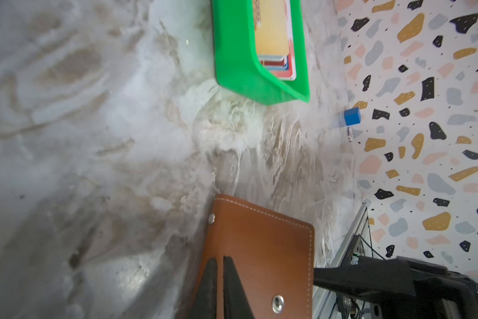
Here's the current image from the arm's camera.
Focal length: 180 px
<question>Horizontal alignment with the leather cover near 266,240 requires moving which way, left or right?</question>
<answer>Right</answer>
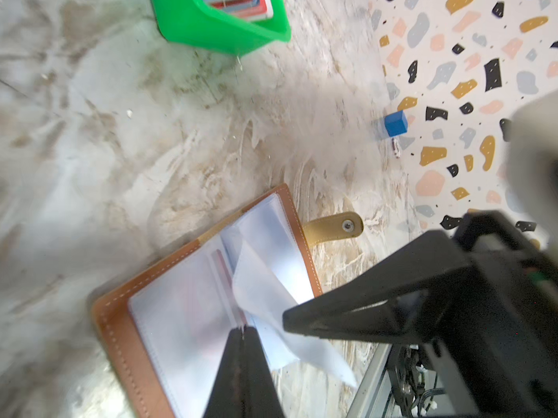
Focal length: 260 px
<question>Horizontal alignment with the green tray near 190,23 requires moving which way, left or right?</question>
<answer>Left</answer>
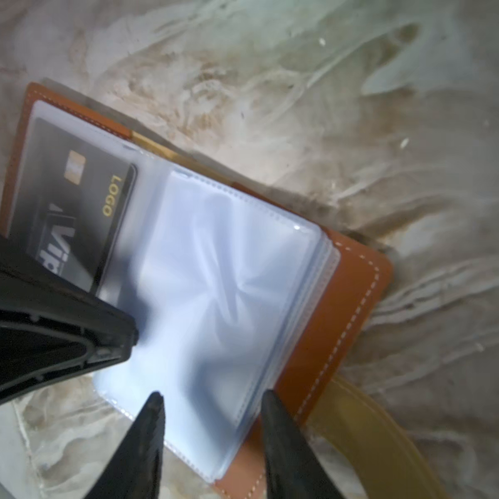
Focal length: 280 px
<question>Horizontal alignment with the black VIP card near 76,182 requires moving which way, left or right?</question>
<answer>Left</answer>
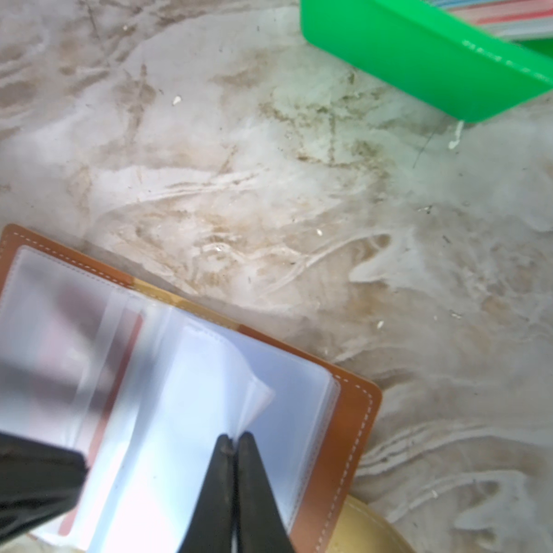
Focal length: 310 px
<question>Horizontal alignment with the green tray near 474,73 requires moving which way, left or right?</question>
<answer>Right</answer>
